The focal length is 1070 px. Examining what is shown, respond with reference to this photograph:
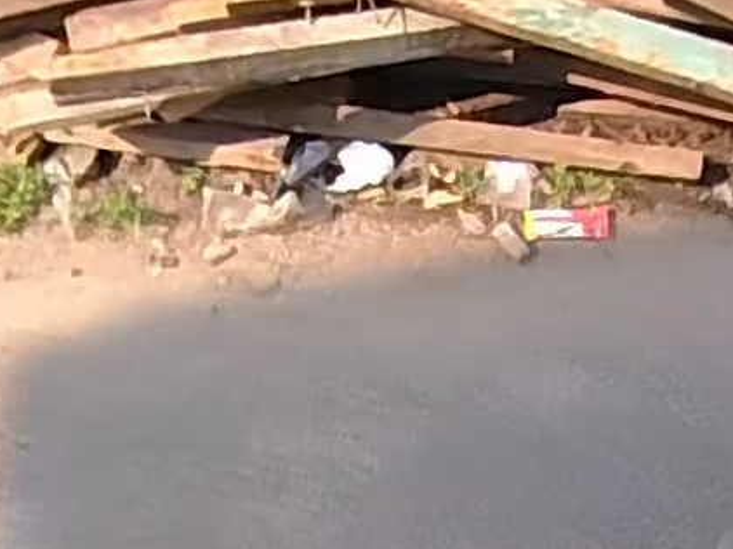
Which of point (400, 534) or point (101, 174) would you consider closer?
point (400, 534)

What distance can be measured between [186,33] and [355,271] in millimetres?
381

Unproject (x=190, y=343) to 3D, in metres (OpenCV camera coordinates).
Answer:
(-0.239, 0.096, 1.515)

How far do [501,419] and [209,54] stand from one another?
0.591m

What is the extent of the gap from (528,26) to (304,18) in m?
0.267

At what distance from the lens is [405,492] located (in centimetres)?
143.2

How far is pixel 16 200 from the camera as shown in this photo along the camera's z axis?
1.624 metres

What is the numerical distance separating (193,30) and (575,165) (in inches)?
20.92

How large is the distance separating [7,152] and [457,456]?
785 mm

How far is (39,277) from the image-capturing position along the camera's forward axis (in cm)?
159.0

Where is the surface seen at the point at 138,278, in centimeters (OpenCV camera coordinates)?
(-31.5, 0.9, 156.1)

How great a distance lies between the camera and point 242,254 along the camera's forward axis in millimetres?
1546

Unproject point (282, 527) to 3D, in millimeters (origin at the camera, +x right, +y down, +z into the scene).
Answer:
(-112, 337, 1433)

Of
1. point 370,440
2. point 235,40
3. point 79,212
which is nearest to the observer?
point 235,40

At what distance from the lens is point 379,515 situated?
142.5 centimetres

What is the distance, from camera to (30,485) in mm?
1490

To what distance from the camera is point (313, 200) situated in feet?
5.117

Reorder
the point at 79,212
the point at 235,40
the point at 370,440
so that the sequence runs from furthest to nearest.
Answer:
the point at 79,212 → the point at 370,440 → the point at 235,40

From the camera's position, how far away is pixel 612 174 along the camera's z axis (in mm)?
1487

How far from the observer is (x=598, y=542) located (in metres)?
1.363

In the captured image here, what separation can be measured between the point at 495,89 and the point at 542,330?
0.351 m

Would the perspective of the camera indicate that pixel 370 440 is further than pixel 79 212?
No
